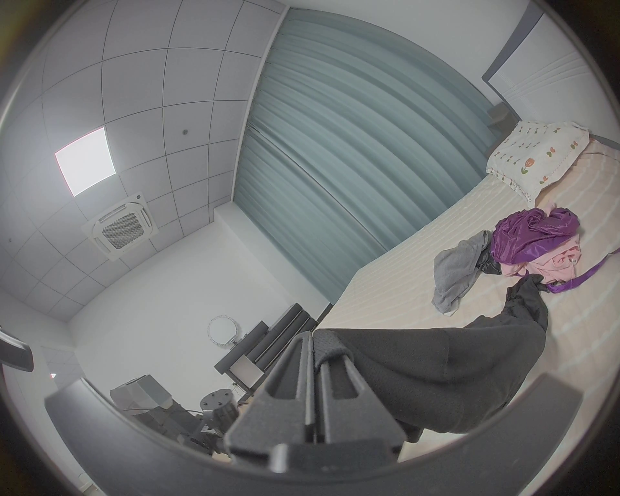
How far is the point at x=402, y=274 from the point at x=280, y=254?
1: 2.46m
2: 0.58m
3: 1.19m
1
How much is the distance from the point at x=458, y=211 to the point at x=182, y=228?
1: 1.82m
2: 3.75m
2
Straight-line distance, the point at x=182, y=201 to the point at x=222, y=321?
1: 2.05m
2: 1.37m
1
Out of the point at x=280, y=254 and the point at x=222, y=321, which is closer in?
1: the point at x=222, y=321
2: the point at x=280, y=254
1
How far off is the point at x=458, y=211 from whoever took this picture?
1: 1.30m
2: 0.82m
2
